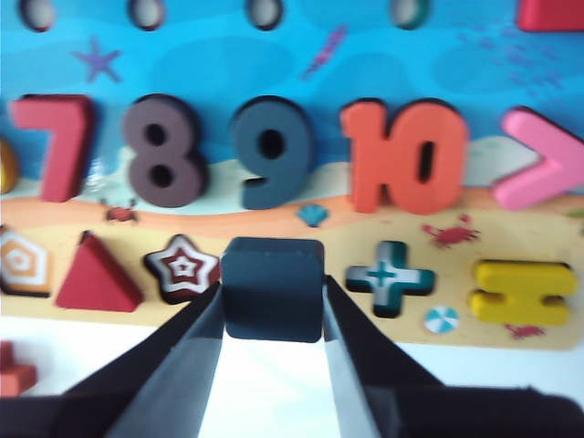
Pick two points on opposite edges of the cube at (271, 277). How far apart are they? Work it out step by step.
Physical size ≈ 3.2 cm
Endpoints: (270, 340), (273, 238)
Apparent size = √((273 − 270)² + (340 − 238)²) = 102 px
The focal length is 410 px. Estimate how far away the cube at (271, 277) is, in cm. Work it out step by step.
Depth = focal length × physical size / apparent size = 410 × 3.2 / 102 = 12.9 cm
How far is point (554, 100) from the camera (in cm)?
13.1
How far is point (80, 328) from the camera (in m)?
0.189
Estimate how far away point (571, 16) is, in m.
0.118
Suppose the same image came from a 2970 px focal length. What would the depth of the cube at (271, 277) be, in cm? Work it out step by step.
Depth = focal length × physical size / apparent size = 2970 × 3.2 / 102 = 93.2 cm
